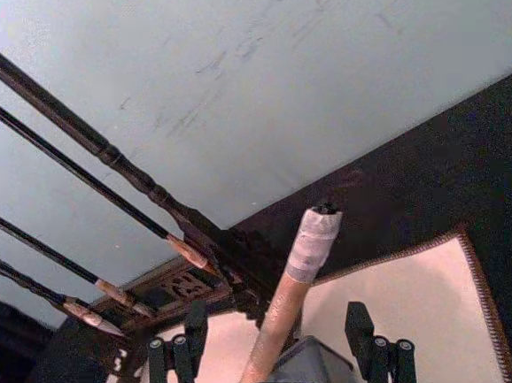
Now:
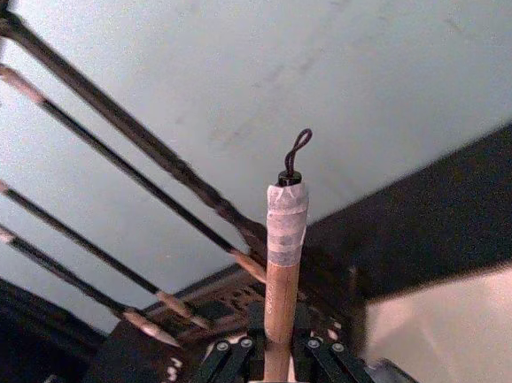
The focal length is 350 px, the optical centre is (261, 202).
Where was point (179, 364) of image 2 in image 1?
[124, 354]
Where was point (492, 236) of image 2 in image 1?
[415, 220]
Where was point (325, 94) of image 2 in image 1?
[266, 82]
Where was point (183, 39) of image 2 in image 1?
[121, 21]
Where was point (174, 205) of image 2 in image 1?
[105, 191]
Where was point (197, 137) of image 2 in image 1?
[140, 123]
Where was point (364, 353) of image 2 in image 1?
[299, 332]
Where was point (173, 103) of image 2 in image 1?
[113, 87]
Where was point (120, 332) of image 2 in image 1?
[69, 325]
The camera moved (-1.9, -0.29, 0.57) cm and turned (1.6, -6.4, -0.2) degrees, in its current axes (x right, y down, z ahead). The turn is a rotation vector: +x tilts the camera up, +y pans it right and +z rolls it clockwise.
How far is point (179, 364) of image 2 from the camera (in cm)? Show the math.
Match in image 1: (124, 354)
Lens distortion: small
With the camera's turn undone = (124, 354) rotated by (-1.6, 6.4, 0.2) degrees = (165, 360)
Parallax in x = 165 - 179 = -14 px
Pixels from centre = 165 - 261 = -96 px
Depth = (focal length * move right - pixels from centre * move ahead) / parallax = (350 * (-1.9) - (-96) * 0.57) / (-14) = (-665 - (-54.72)) / (-14) = -610.28 / (-14) = 43.6 cm
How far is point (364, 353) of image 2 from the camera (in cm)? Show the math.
Match in image 1: (299, 332)
Lens distortion: small
With the camera's turn undone = (299, 332) rotated by (-1.6, 6.4, 0.2) degrees = (339, 346)
Parallax in x = 339 - 364 = -25 px
Pixels from centre = 339 - 261 = 78 px
Depth = (focal length * move right - pixels from centre * move ahead) / parallax = (350 * (-1.9) - 78 * 0.57) / (-25) = (-665 - 44.46) / (-25) = -709.46 / (-25) = 28.4 cm
